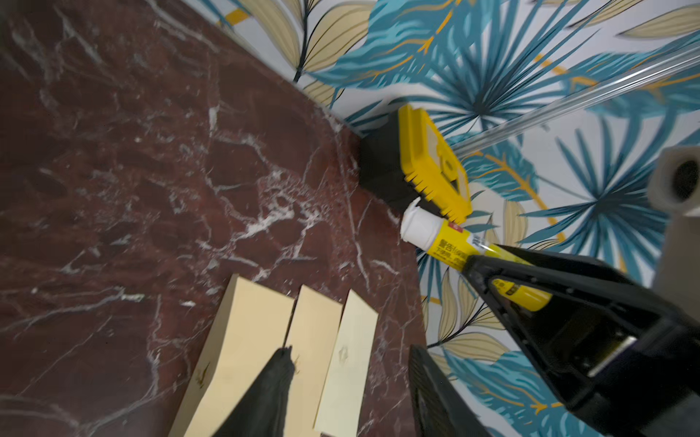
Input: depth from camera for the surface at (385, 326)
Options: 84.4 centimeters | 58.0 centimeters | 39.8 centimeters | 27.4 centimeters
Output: 58.0 centimeters
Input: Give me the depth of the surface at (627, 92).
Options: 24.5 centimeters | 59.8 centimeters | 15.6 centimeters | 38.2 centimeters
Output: 59.8 centimeters
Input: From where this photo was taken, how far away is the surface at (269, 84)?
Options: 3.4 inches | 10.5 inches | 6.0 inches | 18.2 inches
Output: 18.2 inches
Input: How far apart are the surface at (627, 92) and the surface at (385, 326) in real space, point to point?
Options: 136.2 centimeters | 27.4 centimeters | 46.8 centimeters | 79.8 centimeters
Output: 79.8 centimeters
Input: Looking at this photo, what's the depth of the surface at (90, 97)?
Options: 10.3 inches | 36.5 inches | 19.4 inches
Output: 10.3 inches
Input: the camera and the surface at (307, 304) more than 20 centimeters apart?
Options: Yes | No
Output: Yes
